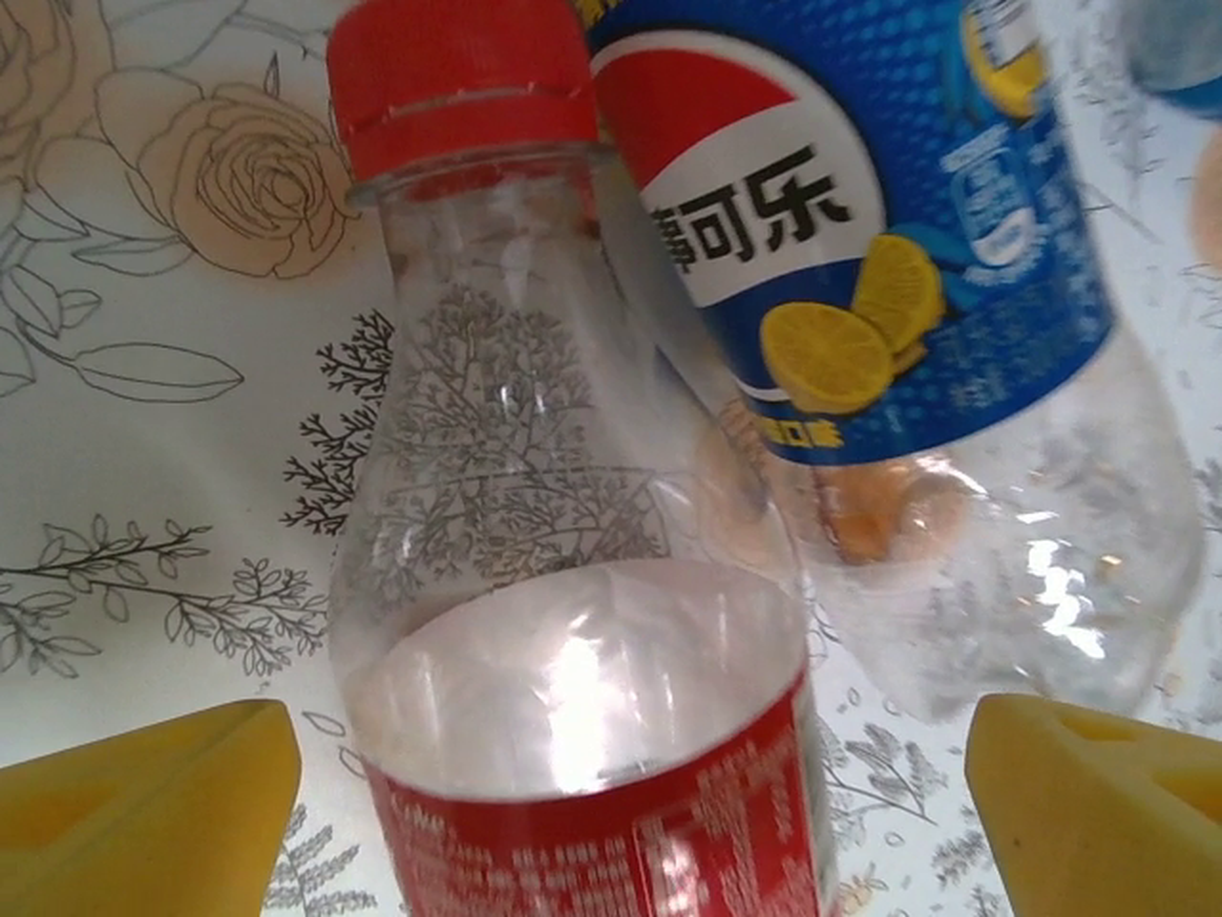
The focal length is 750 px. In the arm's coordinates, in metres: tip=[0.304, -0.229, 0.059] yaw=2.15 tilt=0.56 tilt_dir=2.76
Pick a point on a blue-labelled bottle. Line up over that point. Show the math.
Blue-labelled bottle: pixel (896, 268)
Going straight down, the gripper lands at: (631, 732)
Offset right in the image ~ 0.032 m
Offset up in the image ~ 0.057 m
Image right, in the arm's axes = (cos(yaw), sin(yaw)) = (cos(2.15), sin(2.15)) = (-0.547, 0.837)
Image up, in the arm's axes = (-sin(yaw), cos(yaw)) = (-0.837, -0.547)
Move = offset right * image right + offset up * image up = 0.032 * (-0.547, 0.837) + 0.057 * (-0.837, -0.547) = (-0.065, -0.004) m
Goal = tip + move = (0.304, -0.229) + (-0.065, -0.004) = (0.239, -0.233) m
Length of the move = sqrt((-0.065)**2 + (-0.004)**2) = 0.065 m
Lined up already (within 0.02 m)? 0.065 >= 0.02, so no
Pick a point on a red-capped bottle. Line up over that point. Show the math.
Red-capped bottle: pixel (573, 648)
Going straight down, the gripper lands at: (631, 732)
Offset right in the image ~ -0.012 m
Offset up in the image ~ 0.017 m
Image right, in the arm's axes = (cos(yaw), sin(yaw)) = (cos(2.15), sin(2.15)) = (-0.547, 0.837)
Image up, in the arm's axes = (-sin(yaw), cos(yaw)) = (-0.837, -0.547)
Move = offset right * image right + offset up * image up = -0.012 * (-0.547, 0.837) + 0.017 * (-0.837, -0.547) = (-0.008, -0.019) m
Goal = tip + move = (0.304, -0.229) + (-0.008, -0.019) = (0.296, -0.248) m
Length of the move = sqrt((-0.008)**2 + (-0.019)**2) = 0.021 m
Lined up already (within 0.02 m)? 0.021 >= 0.02, so no
